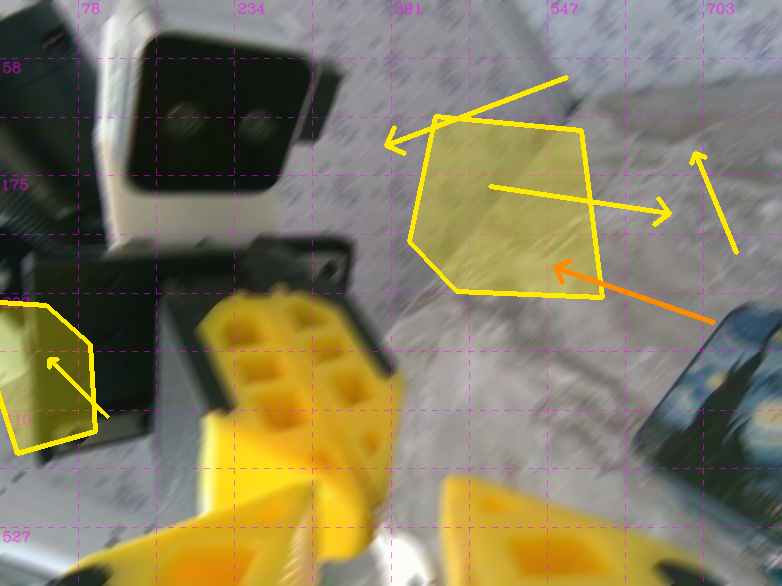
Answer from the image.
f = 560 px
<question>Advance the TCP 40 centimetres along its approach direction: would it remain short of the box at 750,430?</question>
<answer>No</answer>
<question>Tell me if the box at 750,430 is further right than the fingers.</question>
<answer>Yes</answer>
